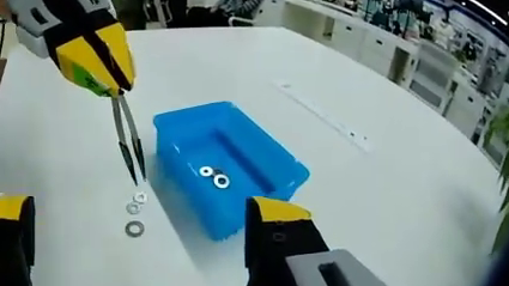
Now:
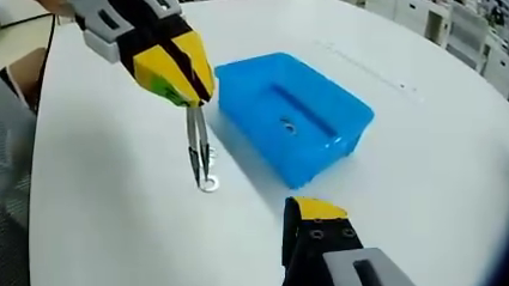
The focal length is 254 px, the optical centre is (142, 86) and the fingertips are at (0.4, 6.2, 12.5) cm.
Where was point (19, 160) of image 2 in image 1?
out of view
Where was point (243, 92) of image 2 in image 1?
[183, 138]
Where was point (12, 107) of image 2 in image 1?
out of view
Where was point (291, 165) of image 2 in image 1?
[217, 218]
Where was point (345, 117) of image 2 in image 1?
[280, 173]
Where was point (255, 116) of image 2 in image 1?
[190, 165]
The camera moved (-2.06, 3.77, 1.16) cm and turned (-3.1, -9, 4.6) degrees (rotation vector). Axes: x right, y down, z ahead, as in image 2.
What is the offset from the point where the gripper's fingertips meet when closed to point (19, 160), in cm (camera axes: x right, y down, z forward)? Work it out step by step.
Match in image 1: out of view, so can't triangulate
Depth ≈ 29.1 cm
Right of the camera ≈ -15.9 cm
Down from the camera ≈ 9.6 cm
Offset = (right, down, depth) − fingertips = (-15.9, 9.6, 29.1) − (0.4, 6.2, 12.5) = (-16.3, 3.4, 16.6) cm
Would the fingertips close on that exact spot? no
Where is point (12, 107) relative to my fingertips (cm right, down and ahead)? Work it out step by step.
Match in image 1: out of view, so can't triangulate
Depth ≈ 31.3 cm
Right of the camera ≈ -17.7 cm
Down from the camera ≈ 2.8 cm
Offset = (right, down, depth) − fingertips = (-17.7, 2.8, 31.3) − (0.4, 6.2, 12.5) = (-18.1, -3.4, 18.8) cm
Would the fingertips close on that exact spot? no
